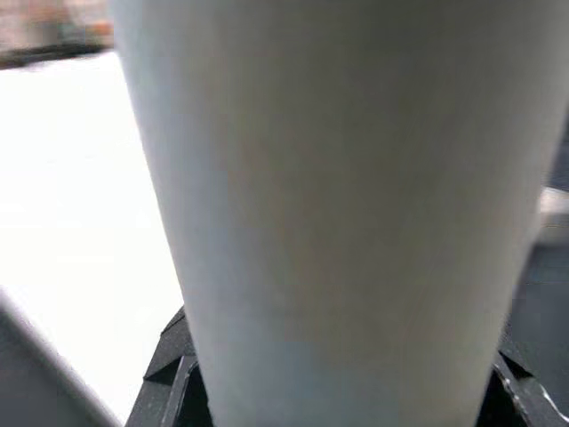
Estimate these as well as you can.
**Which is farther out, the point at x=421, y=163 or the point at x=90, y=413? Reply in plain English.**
Looks like the point at x=90, y=413.

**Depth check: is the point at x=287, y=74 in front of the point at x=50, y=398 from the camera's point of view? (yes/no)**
yes

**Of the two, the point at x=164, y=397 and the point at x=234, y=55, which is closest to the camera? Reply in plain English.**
Looks like the point at x=234, y=55.

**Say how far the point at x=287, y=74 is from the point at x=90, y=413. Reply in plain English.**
Close to 0.18 m.

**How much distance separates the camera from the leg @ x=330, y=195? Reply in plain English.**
The leg @ x=330, y=195 sits about 0.05 m away.

